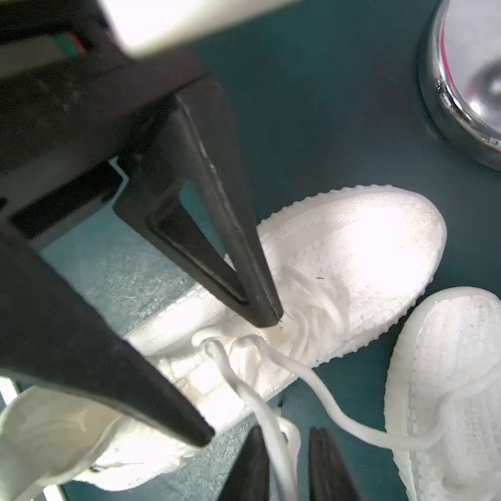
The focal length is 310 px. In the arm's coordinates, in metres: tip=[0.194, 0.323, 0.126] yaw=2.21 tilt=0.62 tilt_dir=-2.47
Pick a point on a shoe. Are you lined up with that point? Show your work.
Shoe: at (354, 244)
Where the gripper would land if it went straight down: (281, 442)
Gap right in the picture: about 0.040 m
Gap up in the picture: about 0.077 m
Picture right, in the arm's axes = (cos(yaw), sin(yaw)) = (cos(2.21), sin(2.21)) = (-0.597, 0.803)
Picture up, in the arm's axes = (-sin(yaw), cos(yaw)) = (-0.803, -0.597)
Move = gap right * picture right + gap up * picture up = 0.040 * (-0.597, 0.803) + 0.077 * (-0.803, -0.597) = (-0.086, -0.014) m
Target = tip + move = (0.194, 0.323) + (-0.086, -0.014) = (0.108, 0.309) m
Length of the move = sqrt((-0.086)^2 + (-0.014)^2) = 0.087 m
Lined up (within 0.02 m)? 0.087 >= 0.02, so no
